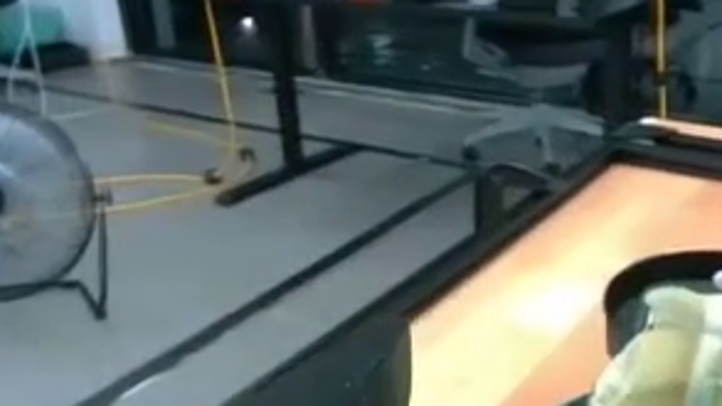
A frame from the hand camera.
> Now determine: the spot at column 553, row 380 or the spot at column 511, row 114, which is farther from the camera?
The spot at column 511, row 114
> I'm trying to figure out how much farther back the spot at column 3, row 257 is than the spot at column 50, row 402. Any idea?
Approx. 1.1 ft
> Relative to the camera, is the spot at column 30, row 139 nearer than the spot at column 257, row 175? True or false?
True
